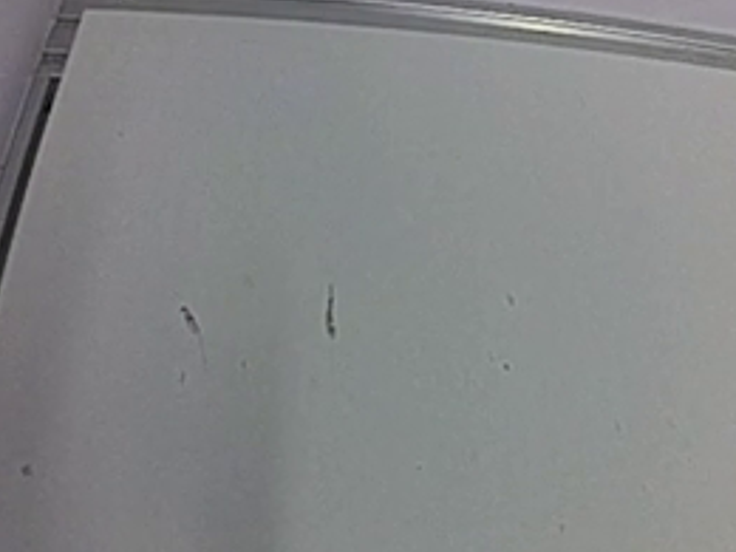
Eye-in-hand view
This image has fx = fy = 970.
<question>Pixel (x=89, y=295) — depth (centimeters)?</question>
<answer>Around 42.5 centimeters.</answer>
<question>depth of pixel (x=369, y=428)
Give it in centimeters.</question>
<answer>Roughly 40.0 centimeters.</answer>
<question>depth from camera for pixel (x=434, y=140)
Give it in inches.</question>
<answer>About 19.3 inches.</answer>
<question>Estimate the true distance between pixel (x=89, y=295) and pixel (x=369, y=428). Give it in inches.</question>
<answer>I'd say 5.5 inches.</answer>
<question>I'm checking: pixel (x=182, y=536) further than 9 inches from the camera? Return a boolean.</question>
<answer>true</answer>
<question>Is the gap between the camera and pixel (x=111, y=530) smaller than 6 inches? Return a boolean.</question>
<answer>false</answer>
